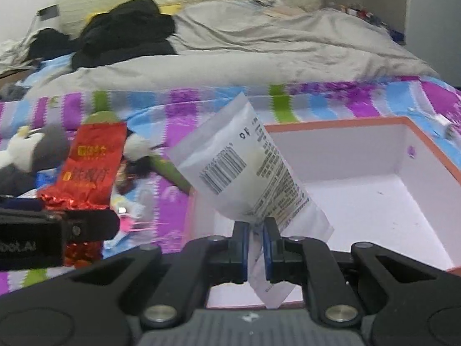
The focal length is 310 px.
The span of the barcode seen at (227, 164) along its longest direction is 2.2 centimeters.
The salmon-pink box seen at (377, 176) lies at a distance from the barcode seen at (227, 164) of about 44.5 centimeters.
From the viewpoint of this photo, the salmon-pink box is 52.4 centimeters away.
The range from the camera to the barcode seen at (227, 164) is 15.0 centimeters.
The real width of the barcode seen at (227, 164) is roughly 1.4 centimeters.
